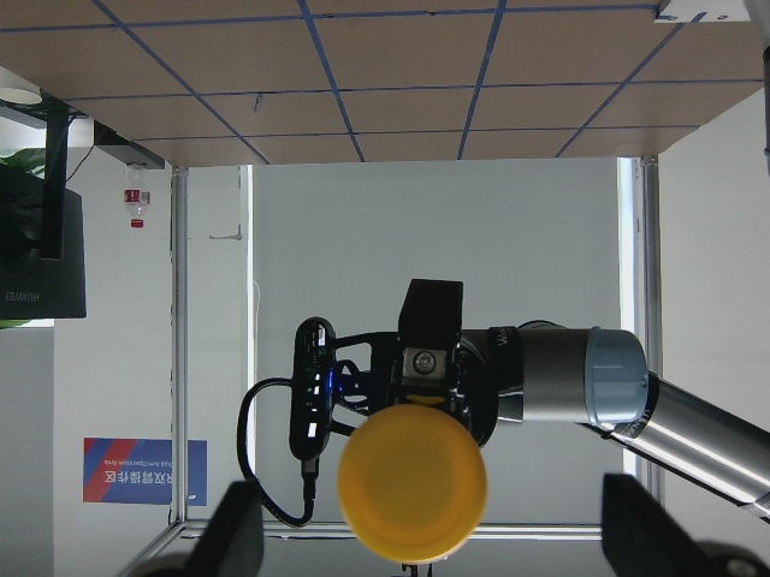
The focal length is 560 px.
Operator: Distance of the yellow button @ 413,475 from the lens in cm? A rough figure will do. Just the number.
Robot: 16
